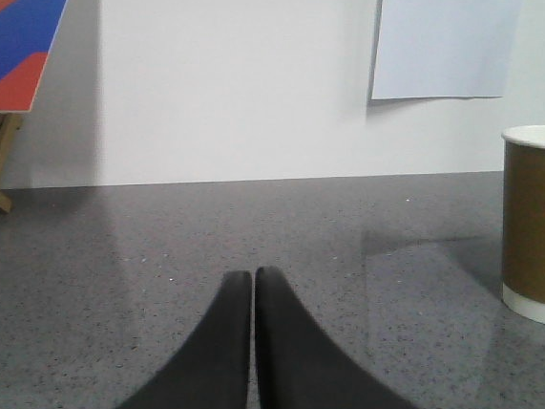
1. The cup @ (534, 224) and point (196, 101): which of them is farther from the lens?
point (196, 101)
2. Point (345, 290) and point (144, 336): which of them is farther from the lens?
point (345, 290)
3. Point (537, 117) and point (543, 241): which of them is farther from the lens?
point (537, 117)
4. Please tell me the depth of point (384, 113) as seen from the camera. Use mm.
702 millimeters
5. what depth is point (403, 61) at
Use mm.
670 millimeters
6. Could you work out the distance between the cup @ (534, 224) and point (403, 61) (mm)?
392 millimeters
